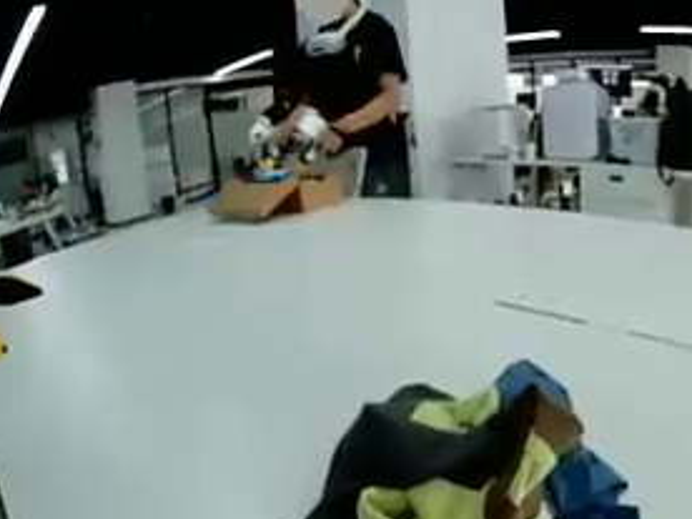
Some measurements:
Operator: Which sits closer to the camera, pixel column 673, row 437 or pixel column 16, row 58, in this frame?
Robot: pixel column 673, row 437
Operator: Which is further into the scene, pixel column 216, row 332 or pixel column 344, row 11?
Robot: pixel column 344, row 11
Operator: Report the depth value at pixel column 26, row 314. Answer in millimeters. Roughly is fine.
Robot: 895
